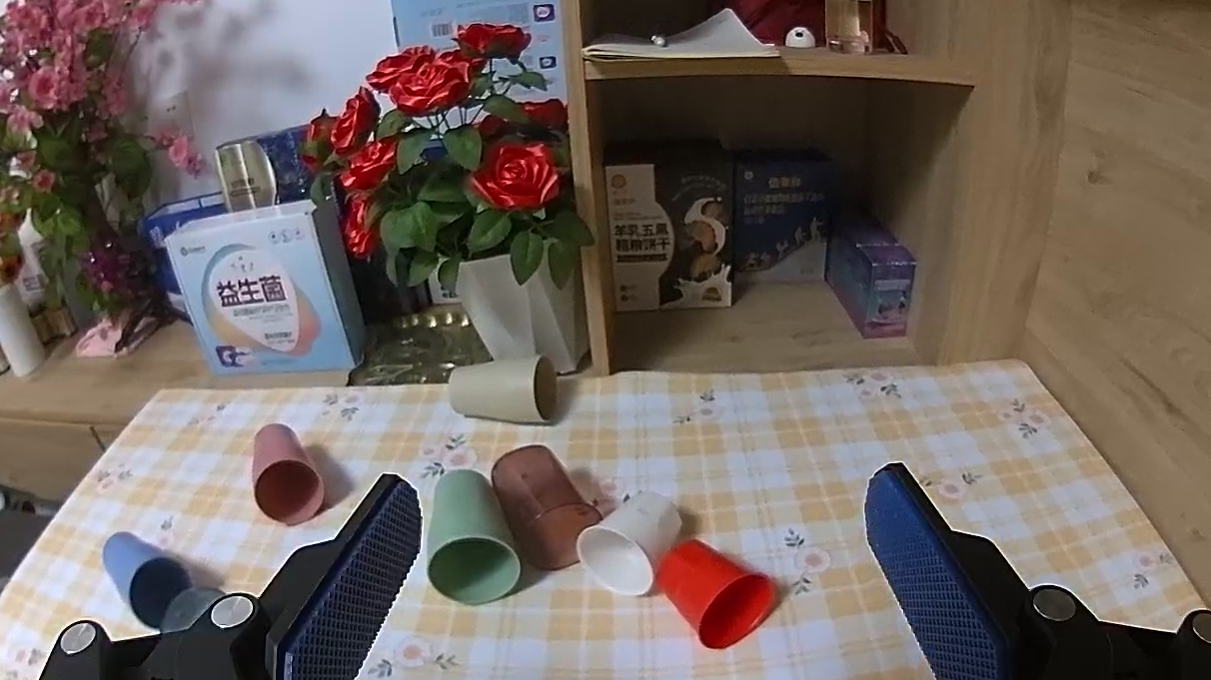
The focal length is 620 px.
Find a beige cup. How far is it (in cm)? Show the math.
Position in the image: (506, 389)
Opposite edges: (449, 390), (557, 390)
Span in the image = 557 - 449 = 108 px
Real span ≈ 11.4 cm
Depth = focal length × real span / span in the image = 620 × 11.4 / 108 = 65.4 cm
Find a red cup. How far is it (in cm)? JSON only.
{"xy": [699, 570], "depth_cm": 39.1}
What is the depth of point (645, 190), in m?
0.80
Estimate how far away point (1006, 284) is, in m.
0.64
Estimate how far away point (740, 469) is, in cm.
55.5
